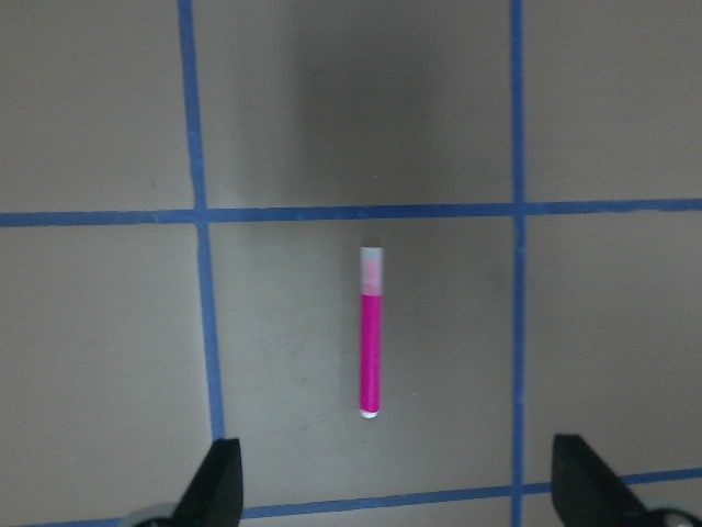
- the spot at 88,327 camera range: 14.7in
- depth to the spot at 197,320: 15.0in
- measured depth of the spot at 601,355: 16.7in
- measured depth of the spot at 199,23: 13.8in
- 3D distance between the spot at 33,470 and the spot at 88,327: 4.7in
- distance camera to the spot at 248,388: 15.5in
